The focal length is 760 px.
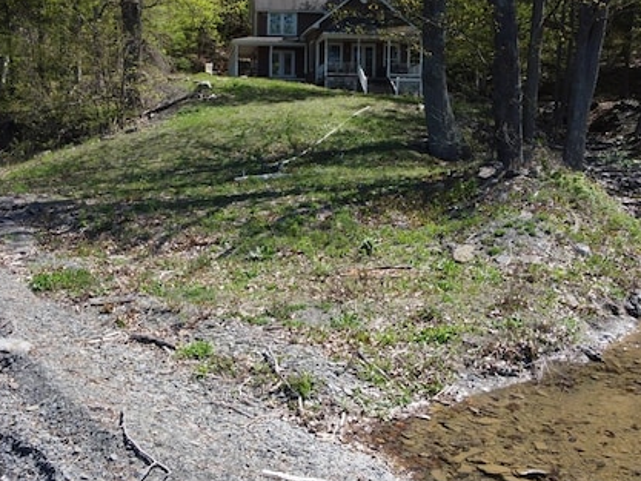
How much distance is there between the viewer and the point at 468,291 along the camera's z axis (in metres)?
9.90

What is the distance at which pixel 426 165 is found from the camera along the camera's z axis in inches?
750

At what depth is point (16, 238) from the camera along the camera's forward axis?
14165mm

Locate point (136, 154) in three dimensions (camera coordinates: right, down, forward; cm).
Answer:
(-537, -251, 2183)

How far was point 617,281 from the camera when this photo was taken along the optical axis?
11.1 meters

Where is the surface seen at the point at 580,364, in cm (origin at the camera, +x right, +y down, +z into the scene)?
(283, 136, 850)

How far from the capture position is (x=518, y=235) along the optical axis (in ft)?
39.5

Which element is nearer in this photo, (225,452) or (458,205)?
(225,452)

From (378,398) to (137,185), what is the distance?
1217 centimetres

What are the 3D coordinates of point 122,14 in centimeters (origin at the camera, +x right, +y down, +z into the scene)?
(-694, -791, 2618)

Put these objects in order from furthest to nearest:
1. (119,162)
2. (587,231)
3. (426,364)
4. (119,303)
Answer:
(119,162) → (587,231) → (119,303) → (426,364)

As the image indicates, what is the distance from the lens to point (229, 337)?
843 centimetres

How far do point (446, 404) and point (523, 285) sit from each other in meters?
3.35

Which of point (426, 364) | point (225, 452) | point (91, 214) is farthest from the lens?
point (91, 214)

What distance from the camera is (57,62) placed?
26.1 meters

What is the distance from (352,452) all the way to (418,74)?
37638 mm

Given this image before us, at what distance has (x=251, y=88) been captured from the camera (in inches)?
1275

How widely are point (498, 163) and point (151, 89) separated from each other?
15.9m

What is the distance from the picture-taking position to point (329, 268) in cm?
1098

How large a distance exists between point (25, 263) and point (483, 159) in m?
11.0

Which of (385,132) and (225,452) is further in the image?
(385,132)

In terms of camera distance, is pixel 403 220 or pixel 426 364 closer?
pixel 426 364

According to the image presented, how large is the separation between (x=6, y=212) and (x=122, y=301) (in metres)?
8.25
